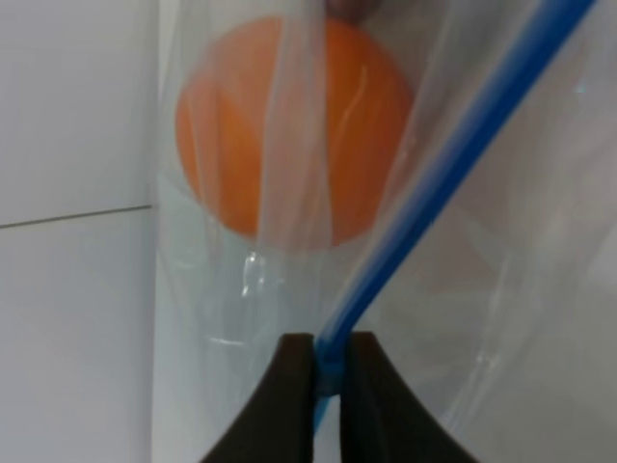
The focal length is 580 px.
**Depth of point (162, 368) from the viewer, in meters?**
Roughly 0.345m.

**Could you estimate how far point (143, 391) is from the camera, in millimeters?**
The camera is 381mm from point (143, 391).

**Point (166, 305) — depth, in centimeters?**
It's 32.9cm away.

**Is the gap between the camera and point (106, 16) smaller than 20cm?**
No

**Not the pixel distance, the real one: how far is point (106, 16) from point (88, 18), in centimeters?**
Roughly 0.9cm in a straight line.

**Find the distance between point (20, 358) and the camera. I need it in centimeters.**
About 37.9cm from the camera.

